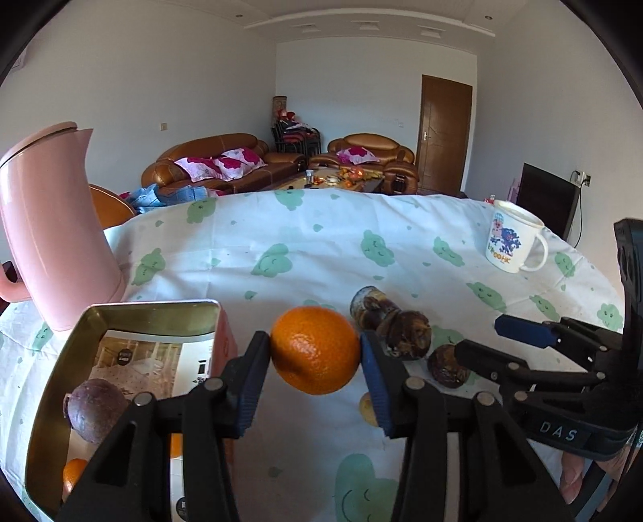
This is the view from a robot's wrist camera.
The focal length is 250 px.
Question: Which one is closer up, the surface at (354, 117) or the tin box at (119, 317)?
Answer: That would be the tin box at (119, 317).

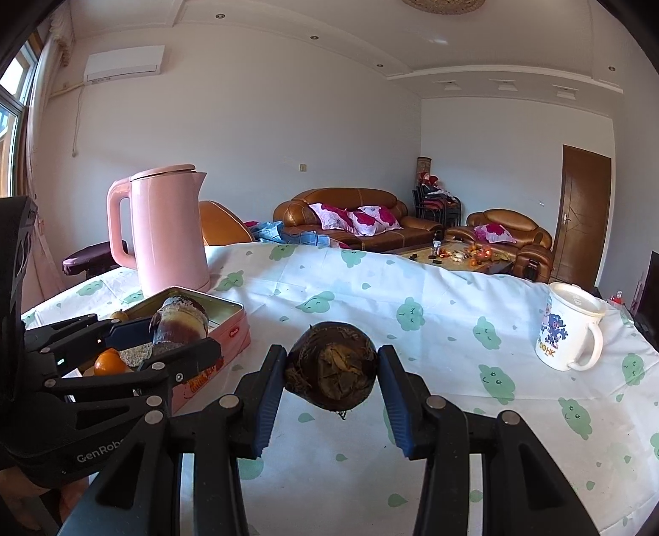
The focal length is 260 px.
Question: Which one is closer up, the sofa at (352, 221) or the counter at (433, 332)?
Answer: That would be the counter.

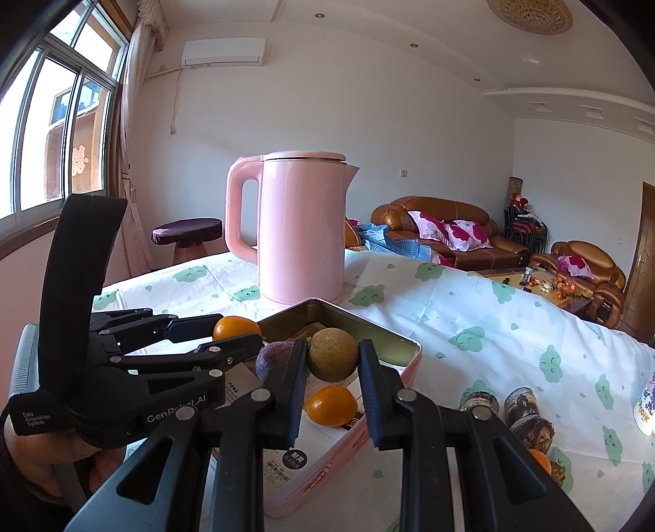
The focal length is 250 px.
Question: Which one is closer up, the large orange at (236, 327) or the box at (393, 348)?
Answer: That would be the large orange.

